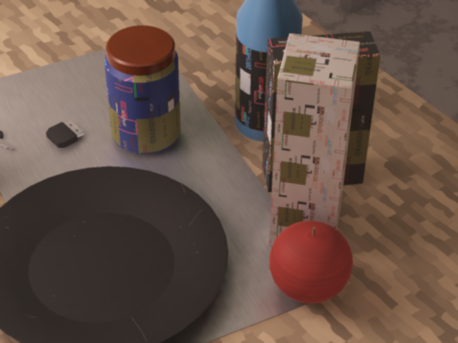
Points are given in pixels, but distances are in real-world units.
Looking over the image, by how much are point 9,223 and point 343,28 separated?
1.880m

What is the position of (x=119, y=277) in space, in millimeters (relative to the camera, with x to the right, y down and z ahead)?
(-105, 102, 966)

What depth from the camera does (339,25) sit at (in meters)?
2.762

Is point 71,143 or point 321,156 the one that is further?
point 71,143

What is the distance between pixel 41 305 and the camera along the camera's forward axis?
93.9 cm

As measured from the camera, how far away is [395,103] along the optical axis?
3.831 ft

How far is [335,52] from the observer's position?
885mm

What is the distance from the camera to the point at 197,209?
101.4 centimetres

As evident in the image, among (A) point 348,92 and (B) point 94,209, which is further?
(B) point 94,209

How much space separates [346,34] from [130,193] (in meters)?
0.273

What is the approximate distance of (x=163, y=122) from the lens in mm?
1071

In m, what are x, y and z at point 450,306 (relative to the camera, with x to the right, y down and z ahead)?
(0.209, 0.128, 0.949)

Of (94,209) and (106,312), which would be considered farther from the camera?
(94,209)

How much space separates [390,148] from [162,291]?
1.046 feet

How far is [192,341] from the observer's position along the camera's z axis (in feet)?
3.005

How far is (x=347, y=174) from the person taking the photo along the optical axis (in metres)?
1.057

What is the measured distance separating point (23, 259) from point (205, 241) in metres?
0.178
